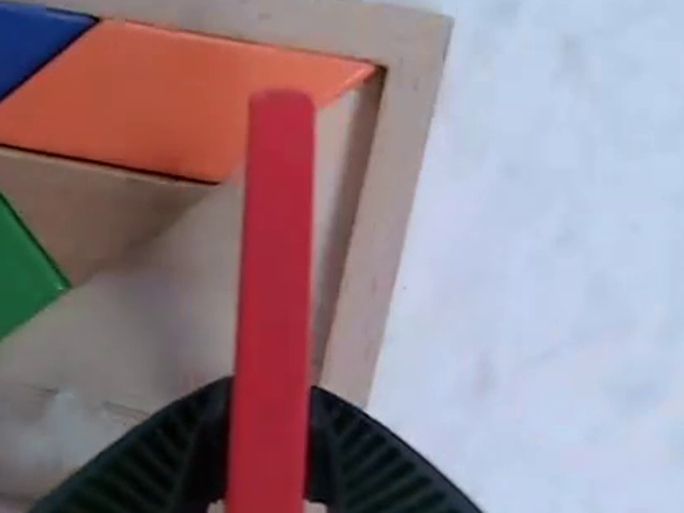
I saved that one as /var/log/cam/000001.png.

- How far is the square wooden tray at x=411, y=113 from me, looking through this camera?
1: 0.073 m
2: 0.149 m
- 2
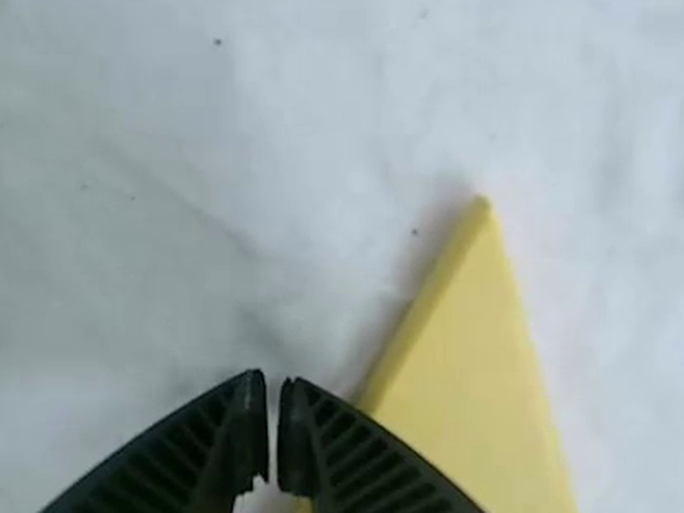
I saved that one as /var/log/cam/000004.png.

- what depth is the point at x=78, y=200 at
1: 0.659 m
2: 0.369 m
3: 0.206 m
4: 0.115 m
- 4
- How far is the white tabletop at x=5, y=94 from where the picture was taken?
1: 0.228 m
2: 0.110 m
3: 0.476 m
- 2
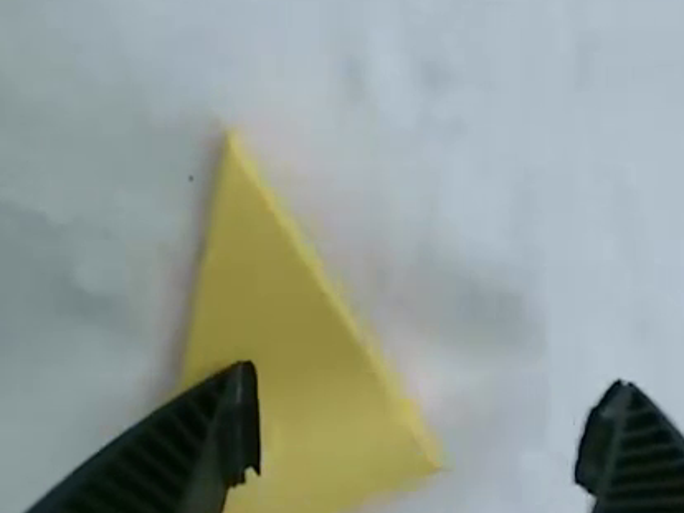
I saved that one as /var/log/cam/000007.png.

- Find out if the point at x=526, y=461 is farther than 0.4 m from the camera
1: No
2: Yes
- 1
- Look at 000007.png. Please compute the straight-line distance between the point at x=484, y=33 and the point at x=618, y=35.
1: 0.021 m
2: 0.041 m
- 1
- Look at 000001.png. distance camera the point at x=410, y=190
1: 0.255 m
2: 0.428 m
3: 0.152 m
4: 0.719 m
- 3
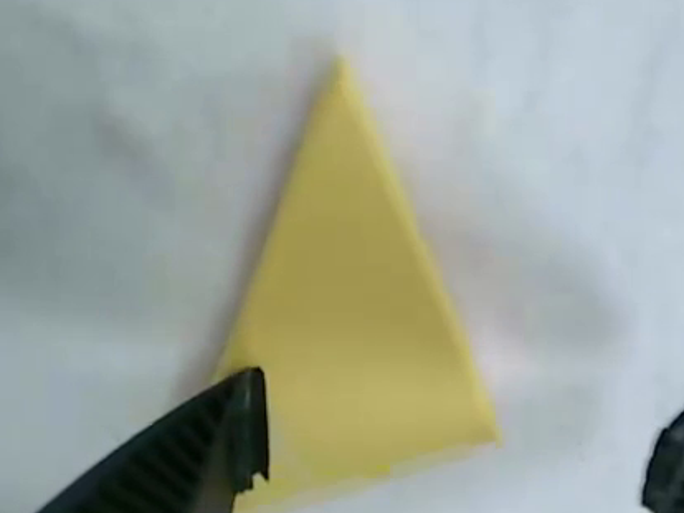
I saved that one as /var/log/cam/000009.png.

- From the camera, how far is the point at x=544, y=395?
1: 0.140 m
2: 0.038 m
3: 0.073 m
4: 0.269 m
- 1
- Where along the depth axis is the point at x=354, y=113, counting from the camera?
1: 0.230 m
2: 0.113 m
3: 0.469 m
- 2
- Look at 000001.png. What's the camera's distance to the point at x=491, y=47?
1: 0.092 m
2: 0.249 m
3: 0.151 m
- 3
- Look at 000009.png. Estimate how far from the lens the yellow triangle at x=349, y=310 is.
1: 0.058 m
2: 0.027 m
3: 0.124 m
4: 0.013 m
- 3
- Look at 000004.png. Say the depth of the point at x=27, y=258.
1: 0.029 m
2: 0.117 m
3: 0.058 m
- 2
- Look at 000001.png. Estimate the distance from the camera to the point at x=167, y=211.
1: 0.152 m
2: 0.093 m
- 1
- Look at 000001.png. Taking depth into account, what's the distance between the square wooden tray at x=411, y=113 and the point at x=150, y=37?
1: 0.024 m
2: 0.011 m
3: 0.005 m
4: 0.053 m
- 4
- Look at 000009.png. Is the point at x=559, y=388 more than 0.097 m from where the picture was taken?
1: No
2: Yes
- 2
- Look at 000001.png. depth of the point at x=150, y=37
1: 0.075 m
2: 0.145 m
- 2
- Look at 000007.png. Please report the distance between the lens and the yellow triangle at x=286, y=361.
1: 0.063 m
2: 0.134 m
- 2
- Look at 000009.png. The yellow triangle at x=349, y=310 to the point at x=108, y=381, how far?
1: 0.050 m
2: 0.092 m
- 1
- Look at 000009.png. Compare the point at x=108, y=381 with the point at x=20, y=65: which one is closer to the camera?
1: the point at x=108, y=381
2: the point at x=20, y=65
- 2
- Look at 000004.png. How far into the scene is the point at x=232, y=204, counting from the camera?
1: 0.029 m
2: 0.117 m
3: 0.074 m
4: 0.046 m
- 2
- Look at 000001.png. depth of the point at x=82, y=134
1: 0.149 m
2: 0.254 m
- 1
